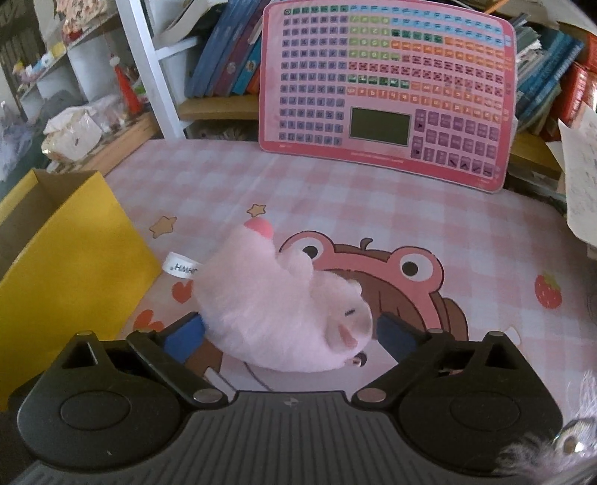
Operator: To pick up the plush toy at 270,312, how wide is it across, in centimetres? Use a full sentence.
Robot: The width of the plush toy at 270,312 is 6.5 cm.
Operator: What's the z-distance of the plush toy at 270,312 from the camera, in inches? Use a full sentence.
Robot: From where the picture was taken, the plush toy at 270,312 is about 5.4 in away.
